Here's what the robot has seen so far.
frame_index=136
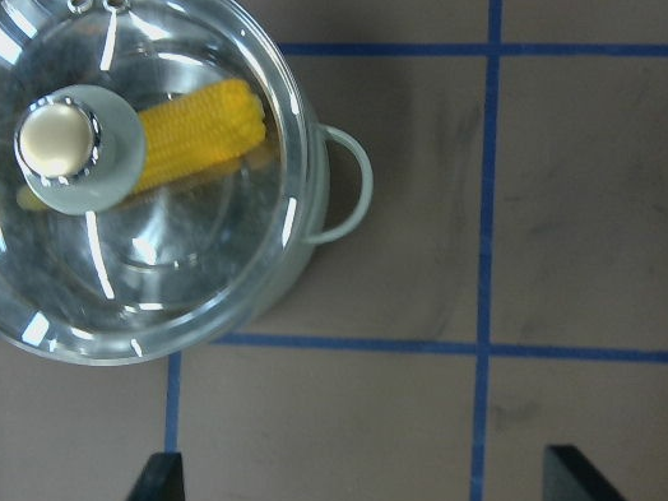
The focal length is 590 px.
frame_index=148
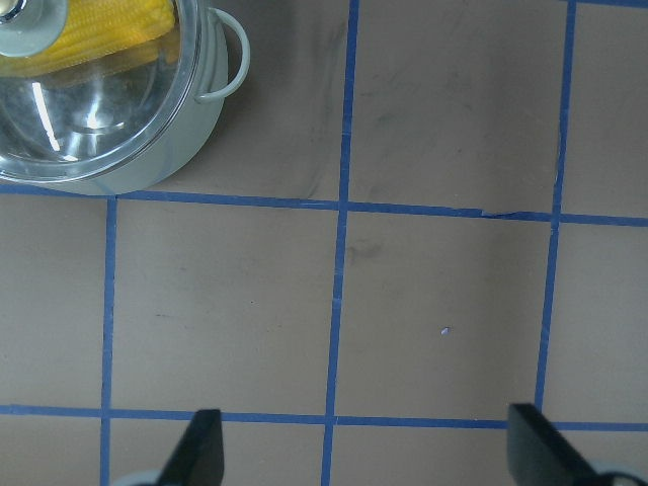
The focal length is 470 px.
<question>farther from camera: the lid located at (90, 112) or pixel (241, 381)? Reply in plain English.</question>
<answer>Depth comparison of the lid located at (90, 112) and pixel (241, 381): the farther is pixel (241, 381).</answer>
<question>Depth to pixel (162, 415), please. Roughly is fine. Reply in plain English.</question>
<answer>From where the picture was taken, pixel (162, 415) is about 51 centimeters away.</answer>
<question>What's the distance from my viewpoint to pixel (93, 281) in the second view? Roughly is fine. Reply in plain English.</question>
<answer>The distance from the camera to pixel (93, 281) in the second view comes out to 49 centimeters.</answer>
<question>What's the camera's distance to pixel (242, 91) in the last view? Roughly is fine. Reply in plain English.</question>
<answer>The z-distance from the camera to pixel (242, 91) in the last view is 49 centimeters.</answer>
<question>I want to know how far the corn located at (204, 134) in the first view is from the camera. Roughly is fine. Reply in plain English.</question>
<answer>The depth at the corn located at (204, 134) in the first view is 38 centimeters.</answer>
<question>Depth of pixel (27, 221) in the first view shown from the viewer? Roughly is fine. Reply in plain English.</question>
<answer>Looking through the camera, pixel (27, 221) in the first view shown is about 39 centimeters away.</answer>
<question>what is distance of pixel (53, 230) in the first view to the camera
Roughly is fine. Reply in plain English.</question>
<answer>From the lens, pixel (53, 230) in the first view is about 40 centimeters away.</answer>
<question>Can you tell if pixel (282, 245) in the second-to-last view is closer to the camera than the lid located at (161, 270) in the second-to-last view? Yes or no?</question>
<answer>Yes</answer>
